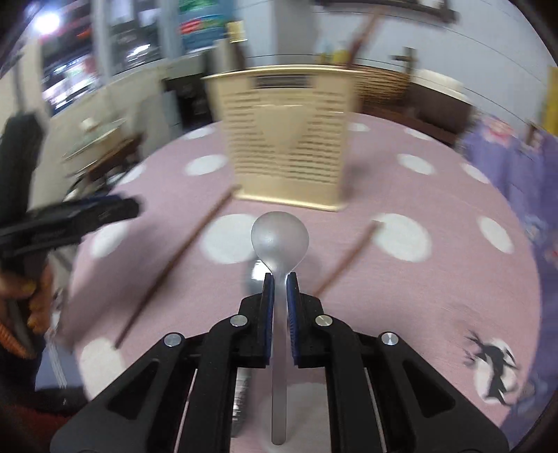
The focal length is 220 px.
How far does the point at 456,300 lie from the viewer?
145 mm

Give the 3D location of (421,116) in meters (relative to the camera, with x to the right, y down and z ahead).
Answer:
(0.483, -0.367, 0.540)

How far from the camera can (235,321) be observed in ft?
0.24

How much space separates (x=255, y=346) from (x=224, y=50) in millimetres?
958

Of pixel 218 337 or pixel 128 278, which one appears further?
pixel 128 278

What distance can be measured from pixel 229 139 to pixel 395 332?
0.24m

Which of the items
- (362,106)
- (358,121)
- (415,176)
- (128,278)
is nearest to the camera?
(128,278)

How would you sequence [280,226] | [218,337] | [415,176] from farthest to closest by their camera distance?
[415,176] → [280,226] → [218,337]

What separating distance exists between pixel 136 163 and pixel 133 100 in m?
0.49

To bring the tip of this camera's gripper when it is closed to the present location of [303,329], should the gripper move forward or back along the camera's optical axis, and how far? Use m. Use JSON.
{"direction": "back", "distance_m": 0.058}

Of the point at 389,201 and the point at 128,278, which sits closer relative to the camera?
the point at 128,278

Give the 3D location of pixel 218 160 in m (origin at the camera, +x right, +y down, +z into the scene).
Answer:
(-0.108, -0.115, 0.357)

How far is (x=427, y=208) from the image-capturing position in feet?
0.78

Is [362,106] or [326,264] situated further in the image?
[362,106]

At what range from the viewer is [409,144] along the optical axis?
1.264 feet

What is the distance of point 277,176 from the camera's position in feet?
0.76

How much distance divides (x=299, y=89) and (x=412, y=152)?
0.33 meters

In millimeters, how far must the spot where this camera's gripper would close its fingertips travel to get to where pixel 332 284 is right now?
68

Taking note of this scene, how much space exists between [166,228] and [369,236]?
0.24 m

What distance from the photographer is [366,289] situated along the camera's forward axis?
171mm

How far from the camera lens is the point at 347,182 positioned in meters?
0.29

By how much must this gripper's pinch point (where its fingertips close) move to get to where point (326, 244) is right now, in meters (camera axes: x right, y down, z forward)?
(0.046, -0.017, 0.081)

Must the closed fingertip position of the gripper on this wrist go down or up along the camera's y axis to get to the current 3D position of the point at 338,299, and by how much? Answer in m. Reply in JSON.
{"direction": "down", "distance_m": 0.026}

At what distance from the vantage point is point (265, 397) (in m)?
0.12

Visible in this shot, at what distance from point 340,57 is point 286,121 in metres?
1.08

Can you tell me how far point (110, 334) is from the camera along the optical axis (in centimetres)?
14.1

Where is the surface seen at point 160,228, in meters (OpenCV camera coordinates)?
(-0.150, 0.005, 0.243)
